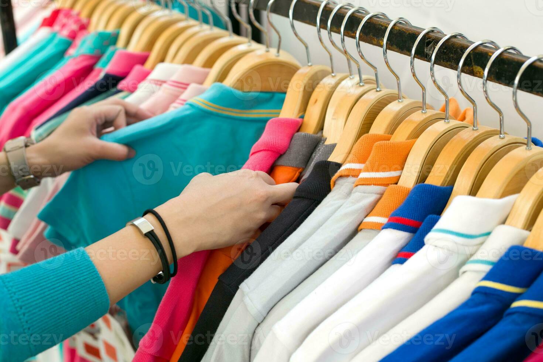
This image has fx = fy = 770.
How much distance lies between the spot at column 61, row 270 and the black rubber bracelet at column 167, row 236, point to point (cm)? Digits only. 9.7
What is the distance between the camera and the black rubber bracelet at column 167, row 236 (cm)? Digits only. 69.6
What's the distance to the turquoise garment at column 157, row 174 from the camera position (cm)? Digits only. 90.9
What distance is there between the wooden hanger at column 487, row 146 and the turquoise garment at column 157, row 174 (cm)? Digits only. 41.0
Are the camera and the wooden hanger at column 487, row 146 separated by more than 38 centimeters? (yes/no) Yes
